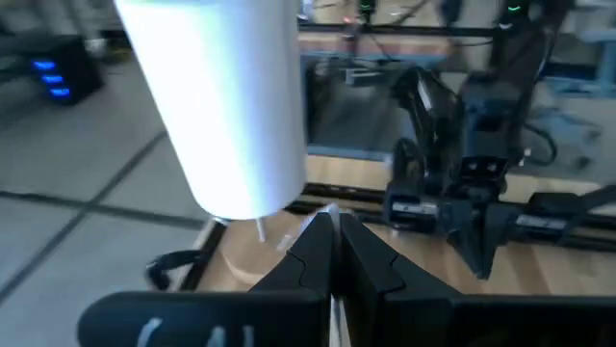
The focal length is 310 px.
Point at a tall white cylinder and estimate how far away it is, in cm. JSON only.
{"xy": [217, 49], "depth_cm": 25.4}
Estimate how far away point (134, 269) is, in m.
1.435
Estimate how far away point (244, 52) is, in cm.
26.2
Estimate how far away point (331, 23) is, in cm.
141.4
